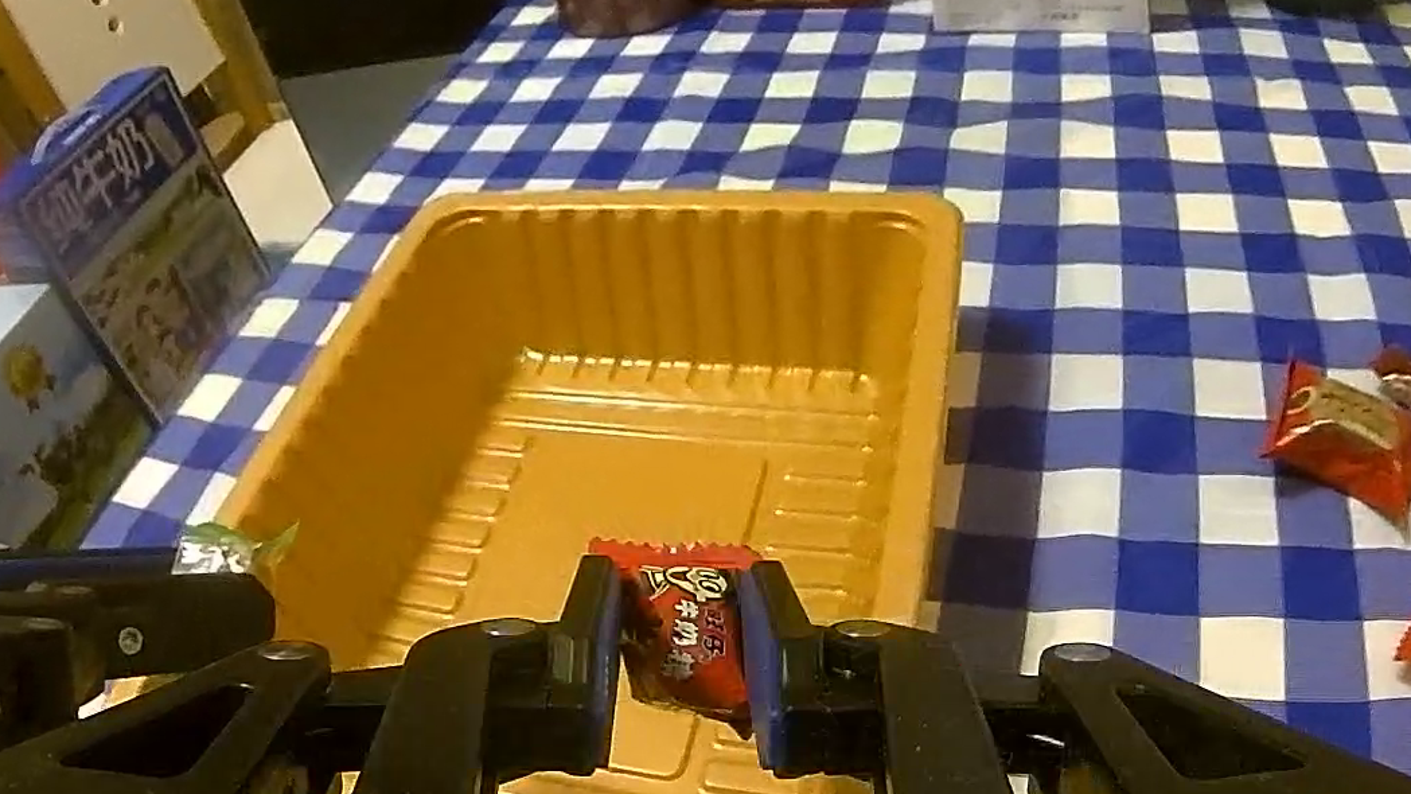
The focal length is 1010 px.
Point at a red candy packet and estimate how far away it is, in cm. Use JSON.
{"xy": [678, 587], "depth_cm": 13.1}
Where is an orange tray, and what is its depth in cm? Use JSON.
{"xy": [544, 374], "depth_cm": 41.3}
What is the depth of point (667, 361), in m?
0.41
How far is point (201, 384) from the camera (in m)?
0.46
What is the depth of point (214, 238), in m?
0.94
